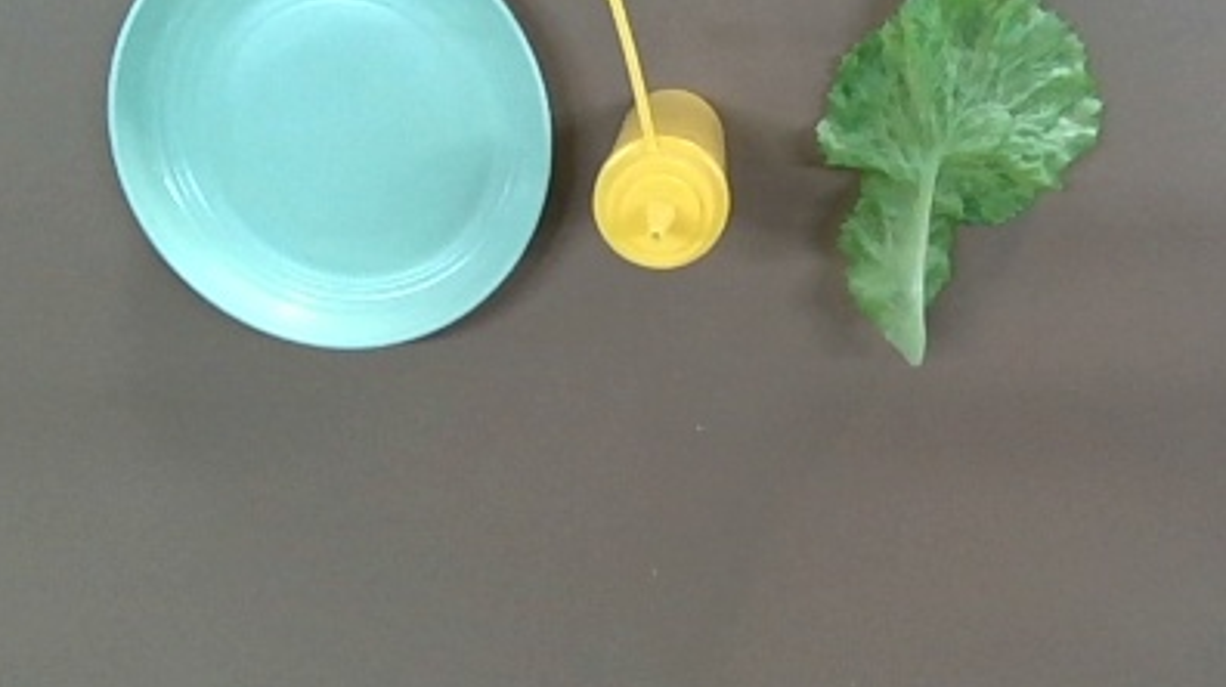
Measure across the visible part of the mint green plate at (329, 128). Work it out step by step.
Actual size ≈ 19.7 cm
Opposite edges: (109, 126), (549, 126)
Apparent size = 549 - 109 = 440 px
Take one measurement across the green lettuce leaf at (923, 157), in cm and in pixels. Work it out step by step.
Actual size ≈ 14.1 cm
Opposite edges: (845, 256), (1043, 6)
Apparent size = √((1043 - 845)² + (256 - 6)²) = 319 px
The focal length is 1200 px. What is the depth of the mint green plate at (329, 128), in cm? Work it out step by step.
Distance = focal length · actual size / apparent size = 1200 · 19.7 / 440 = 53.7 cm
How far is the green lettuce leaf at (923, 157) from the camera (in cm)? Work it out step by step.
Distance = focal length · actual size / apparent size = 1200 · 14.1 / 319 = 53.0 cm
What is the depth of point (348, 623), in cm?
62.8
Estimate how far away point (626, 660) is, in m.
0.631
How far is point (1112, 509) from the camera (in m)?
0.603
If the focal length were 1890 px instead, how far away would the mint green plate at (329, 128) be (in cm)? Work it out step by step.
Distance = focal length · actual size / apparent size = 1890 · 19.7 / 440 = 84.6 cm
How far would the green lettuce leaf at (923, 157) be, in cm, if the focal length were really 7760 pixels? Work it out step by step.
Distance = focal length · actual size / apparent size = 7760 · 14.1 / 319 = 343.0 cm
